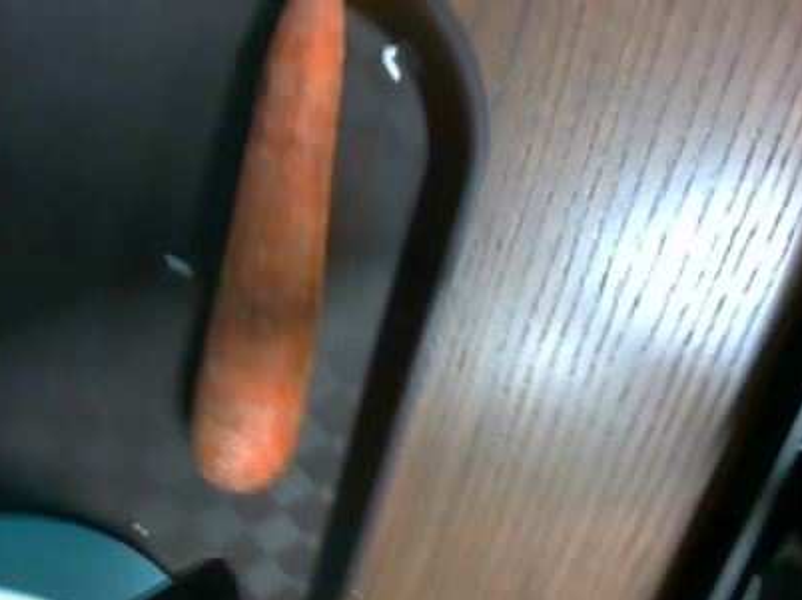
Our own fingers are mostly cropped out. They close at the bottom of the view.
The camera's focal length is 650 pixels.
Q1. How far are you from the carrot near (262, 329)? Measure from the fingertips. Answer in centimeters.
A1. 9.2

